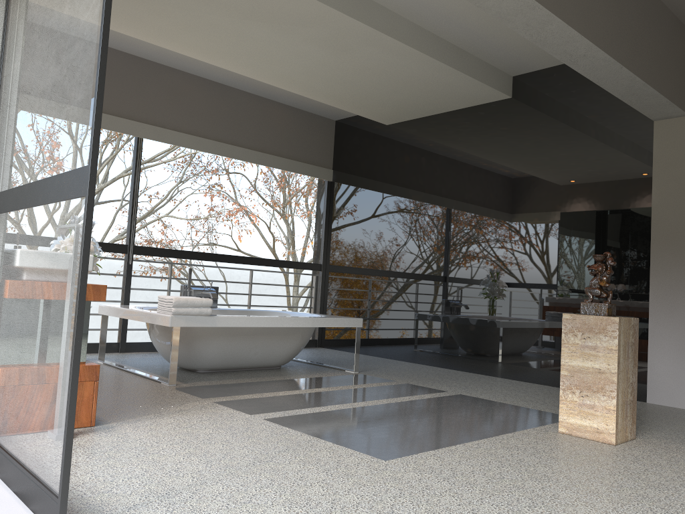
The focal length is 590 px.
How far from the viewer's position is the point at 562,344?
3.49 metres

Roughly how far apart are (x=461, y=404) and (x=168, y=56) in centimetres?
439

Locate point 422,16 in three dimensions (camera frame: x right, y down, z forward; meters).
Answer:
(0.65, -1.90, 4.80)

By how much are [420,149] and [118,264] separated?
3.87 metres

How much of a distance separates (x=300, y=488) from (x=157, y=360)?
366 cm

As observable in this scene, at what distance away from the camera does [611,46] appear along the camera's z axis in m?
3.72

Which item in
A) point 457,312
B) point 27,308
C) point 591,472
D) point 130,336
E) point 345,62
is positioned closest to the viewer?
point 27,308

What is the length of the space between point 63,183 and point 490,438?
2.48 m

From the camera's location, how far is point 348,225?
7524mm

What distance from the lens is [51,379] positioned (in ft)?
7.69

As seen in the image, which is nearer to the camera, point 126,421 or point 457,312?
point 126,421

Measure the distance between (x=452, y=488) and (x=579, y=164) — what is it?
3889 millimetres

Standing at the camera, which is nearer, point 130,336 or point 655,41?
point 655,41

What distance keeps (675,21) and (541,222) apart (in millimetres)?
1948

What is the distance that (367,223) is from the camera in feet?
23.9

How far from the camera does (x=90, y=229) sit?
1.76m

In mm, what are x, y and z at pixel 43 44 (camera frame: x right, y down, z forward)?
(-2018, -1395, 4008)

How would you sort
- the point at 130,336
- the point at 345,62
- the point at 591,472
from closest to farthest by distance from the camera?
the point at 591,472 < the point at 345,62 < the point at 130,336

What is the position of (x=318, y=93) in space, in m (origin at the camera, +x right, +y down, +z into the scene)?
(-0.25, -1.64, 6.18)

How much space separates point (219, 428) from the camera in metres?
3.08

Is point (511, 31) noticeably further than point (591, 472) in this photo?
Yes

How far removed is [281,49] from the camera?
511cm

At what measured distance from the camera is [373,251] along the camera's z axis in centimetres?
717
